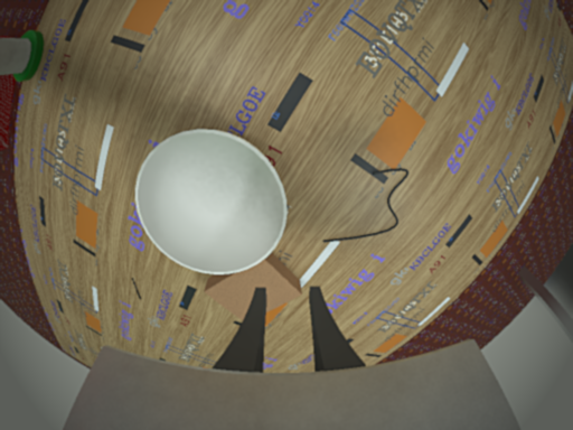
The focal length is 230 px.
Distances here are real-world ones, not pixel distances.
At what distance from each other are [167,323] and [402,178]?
503 millimetres

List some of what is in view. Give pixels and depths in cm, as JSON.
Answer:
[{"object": "bowl", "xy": [210, 202], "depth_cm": 28.1}, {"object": "box", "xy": [245, 281], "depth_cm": 30.8}]

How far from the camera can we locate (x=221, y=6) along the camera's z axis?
17.6 cm

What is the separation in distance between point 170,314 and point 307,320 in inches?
10.54

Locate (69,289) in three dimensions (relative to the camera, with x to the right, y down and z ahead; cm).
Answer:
(-52.6, 18.1, 36.5)

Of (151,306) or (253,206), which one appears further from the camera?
(151,306)

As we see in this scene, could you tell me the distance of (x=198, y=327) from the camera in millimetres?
408

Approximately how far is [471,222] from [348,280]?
25.2 centimetres

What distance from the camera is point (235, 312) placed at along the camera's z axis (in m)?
0.34

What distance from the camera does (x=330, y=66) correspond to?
0.711 feet

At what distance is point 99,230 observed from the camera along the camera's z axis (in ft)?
0.97

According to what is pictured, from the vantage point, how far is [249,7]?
0.18m

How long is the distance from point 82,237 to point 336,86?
1.536ft

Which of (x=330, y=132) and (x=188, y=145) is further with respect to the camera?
(x=330, y=132)

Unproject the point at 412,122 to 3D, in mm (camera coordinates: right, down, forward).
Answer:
(159, -117, 247)

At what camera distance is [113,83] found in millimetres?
202

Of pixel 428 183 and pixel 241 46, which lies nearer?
pixel 241 46

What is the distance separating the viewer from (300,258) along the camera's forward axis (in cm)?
33.3
